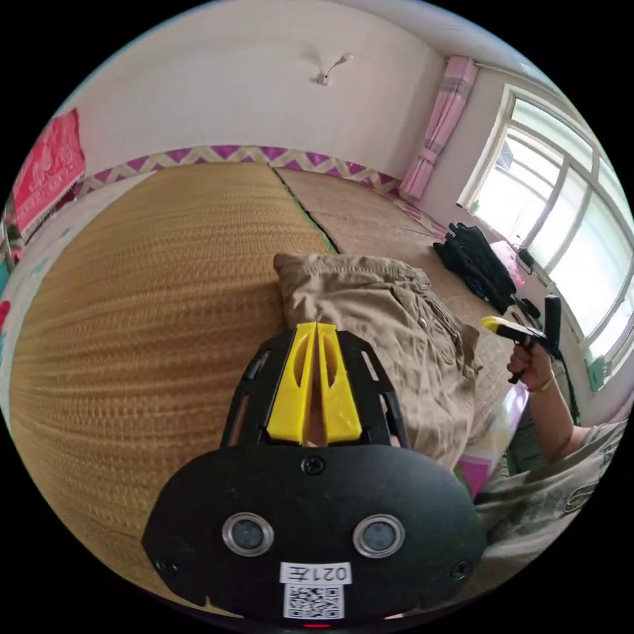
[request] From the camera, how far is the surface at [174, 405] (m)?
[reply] The surface at [174, 405] sits 0.232 metres from the camera.
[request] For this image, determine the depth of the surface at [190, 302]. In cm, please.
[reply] From the viewpoint of this photo, the surface at [190, 302] is 35.9 centimetres away.
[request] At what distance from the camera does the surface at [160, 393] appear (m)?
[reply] The depth of the surface at [160, 393] is 0.232 metres.
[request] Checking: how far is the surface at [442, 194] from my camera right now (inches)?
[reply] From the viewpoint of this photo, the surface at [442, 194] is 75.8 inches away.
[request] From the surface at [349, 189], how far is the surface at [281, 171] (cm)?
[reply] A straight line from the surface at [349, 189] to the surface at [281, 171] would be 76.3 centimetres long.
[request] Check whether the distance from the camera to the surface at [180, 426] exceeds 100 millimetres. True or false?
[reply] True
